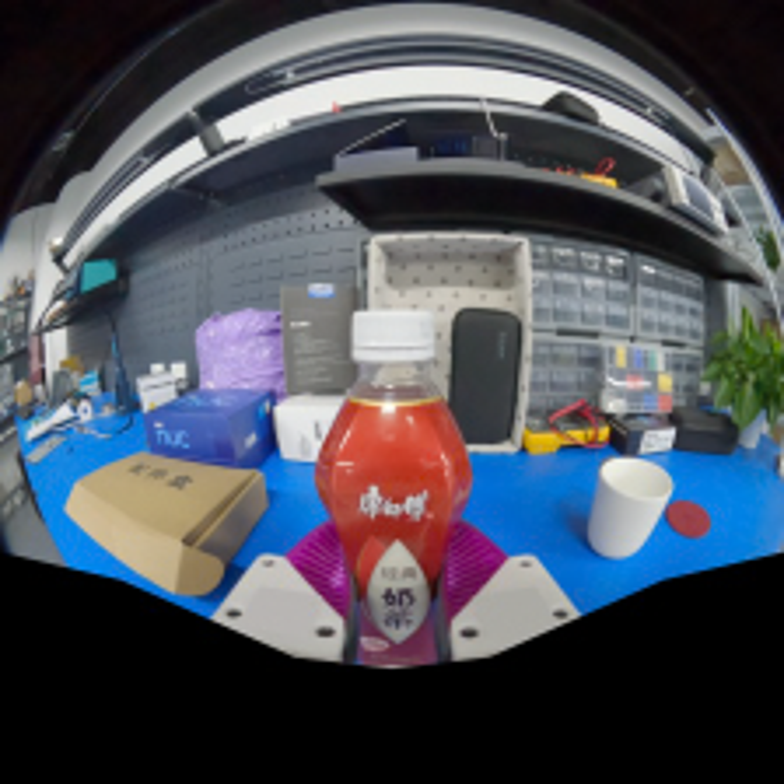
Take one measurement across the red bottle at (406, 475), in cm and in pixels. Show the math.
Real size ≈ 5.0 cm
Opposite edges: (320, 453), (465, 491)
Apparent size = √((465 − 320)² + (491 − 453)²) = 150 px
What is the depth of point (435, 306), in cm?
51.8
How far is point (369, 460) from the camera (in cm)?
8.9
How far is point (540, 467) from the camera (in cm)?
42.4
